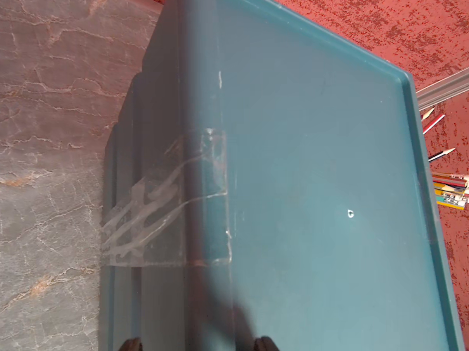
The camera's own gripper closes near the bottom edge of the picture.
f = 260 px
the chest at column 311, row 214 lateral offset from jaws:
right 5.4 centimetres
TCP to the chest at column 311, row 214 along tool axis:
4.6 centimetres
